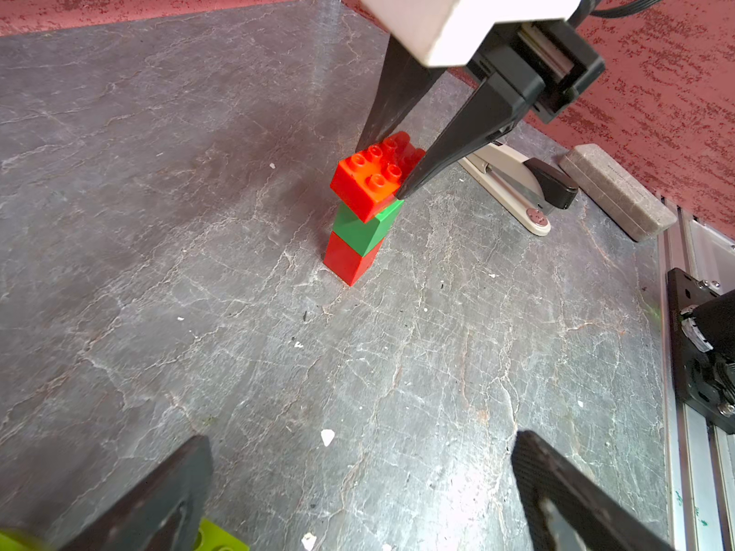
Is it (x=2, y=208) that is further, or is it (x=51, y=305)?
(x=2, y=208)

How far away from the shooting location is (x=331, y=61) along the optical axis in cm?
47.5

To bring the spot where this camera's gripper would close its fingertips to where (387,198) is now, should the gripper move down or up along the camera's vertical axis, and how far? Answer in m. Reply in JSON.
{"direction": "up", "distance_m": 0.093}

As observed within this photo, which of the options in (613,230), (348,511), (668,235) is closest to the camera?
(348,511)

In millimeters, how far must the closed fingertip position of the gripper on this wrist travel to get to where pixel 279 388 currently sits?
122

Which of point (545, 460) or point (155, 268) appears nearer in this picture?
point (545, 460)

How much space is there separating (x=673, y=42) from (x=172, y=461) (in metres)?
0.72

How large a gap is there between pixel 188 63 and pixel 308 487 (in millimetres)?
439

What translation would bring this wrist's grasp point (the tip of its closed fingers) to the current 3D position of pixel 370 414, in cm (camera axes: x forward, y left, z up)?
(11.4, -0.3, -3.8)

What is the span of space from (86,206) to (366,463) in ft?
0.88

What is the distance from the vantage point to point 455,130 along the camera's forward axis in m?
0.16

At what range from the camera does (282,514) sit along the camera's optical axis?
0.552 feet

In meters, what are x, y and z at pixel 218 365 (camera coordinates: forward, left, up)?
(0.199, 0.096, -0.054)

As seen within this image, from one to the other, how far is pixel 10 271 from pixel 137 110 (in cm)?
18.4

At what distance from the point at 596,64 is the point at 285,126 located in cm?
30.6

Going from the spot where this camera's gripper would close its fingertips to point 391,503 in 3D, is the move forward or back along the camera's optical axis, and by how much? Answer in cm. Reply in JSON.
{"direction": "forward", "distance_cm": 9.0}

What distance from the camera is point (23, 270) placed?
19.4 centimetres

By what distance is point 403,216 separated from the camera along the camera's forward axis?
330 millimetres

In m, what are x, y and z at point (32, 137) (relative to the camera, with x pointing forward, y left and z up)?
(0.249, 0.275, 0.107)

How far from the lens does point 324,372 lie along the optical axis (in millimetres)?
216

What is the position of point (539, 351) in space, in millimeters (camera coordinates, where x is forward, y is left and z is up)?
(283, -155, -64)

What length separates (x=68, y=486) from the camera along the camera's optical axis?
0.15m

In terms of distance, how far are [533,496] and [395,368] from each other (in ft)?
0.49

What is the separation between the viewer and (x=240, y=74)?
0.39 m

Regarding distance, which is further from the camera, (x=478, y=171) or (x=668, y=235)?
(x=668, y=235)

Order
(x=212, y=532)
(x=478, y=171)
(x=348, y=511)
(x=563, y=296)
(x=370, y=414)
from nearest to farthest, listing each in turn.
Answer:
(x=212, y=532), (x=348, y=511), (x=370, y=414), (x=563, y=296), (x=478, y=171)

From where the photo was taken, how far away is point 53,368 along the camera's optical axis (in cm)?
17.3
